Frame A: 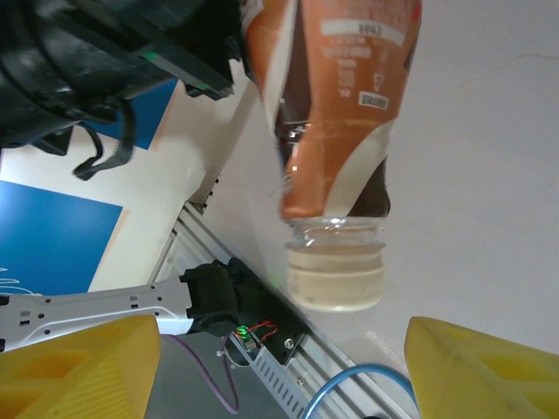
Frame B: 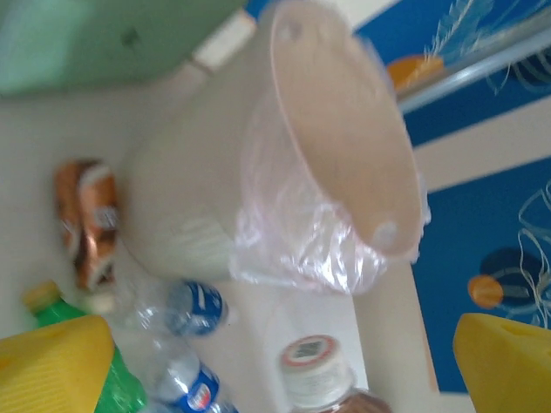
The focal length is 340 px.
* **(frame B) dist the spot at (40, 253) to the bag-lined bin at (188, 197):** 18.3 cm
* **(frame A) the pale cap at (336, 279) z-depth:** 10.6 cm
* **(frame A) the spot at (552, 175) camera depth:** 33.7 cm
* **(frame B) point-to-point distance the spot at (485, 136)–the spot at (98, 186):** 72.7 cm
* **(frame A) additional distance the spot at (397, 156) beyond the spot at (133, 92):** 30.6 cm
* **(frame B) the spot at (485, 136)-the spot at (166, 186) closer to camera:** The spot at (166, 186)
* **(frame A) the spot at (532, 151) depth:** 35.2 cm
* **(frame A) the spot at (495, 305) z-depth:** 34.5 cm
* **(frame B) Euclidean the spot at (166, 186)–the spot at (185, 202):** 3.1 cm
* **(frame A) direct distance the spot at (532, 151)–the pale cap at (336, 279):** 35.7 cm
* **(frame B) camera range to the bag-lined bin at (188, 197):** 31.6 cm
